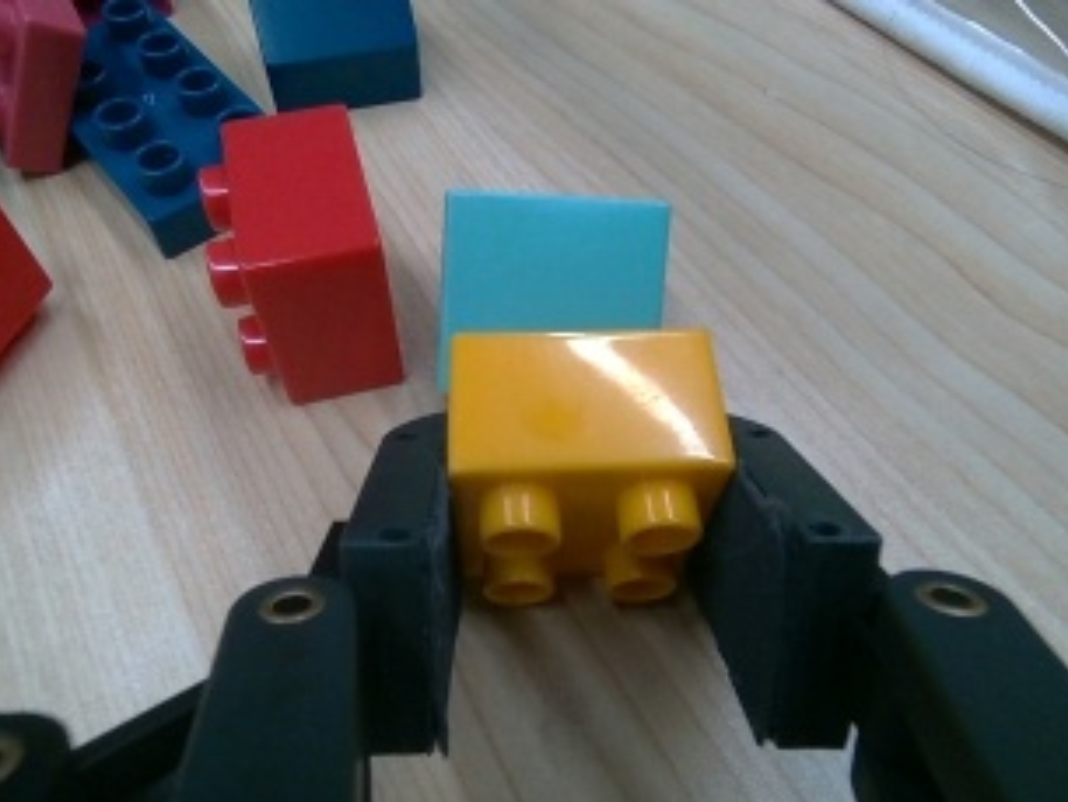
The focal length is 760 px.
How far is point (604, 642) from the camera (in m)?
0.105
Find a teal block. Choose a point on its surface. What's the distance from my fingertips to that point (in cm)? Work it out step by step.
Where the fingertips would meet: pixel (573, 465), depth ~ 11.2 cm
Teal block: pixel (555, 257), depth ~ 11.1 cm
Forward = object depth - fingertip depth = 11.1 - 11.2 = -0.1 cm
Right of the fingertips ~ -0.3 cm
Down from the fingertips ~ -3.0 cm
Straight-line distance = sqrt(forward**2 + right**2 + down**2) = sqrt((-0.1)**2 + (-0.3)**2 + (-3.0)**2) = 3.0 cm
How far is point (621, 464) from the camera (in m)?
0.076
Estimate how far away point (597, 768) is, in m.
0.097
